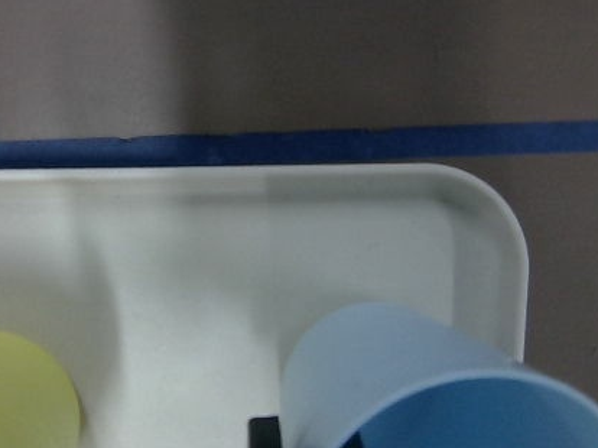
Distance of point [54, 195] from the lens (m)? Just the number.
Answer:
0.200
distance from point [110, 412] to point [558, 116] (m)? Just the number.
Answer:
0.172
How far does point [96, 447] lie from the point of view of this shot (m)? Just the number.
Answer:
0.215
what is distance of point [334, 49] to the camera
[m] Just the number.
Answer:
0.206
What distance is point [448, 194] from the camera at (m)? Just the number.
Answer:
0.212
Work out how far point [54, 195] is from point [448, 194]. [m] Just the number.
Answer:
0.122
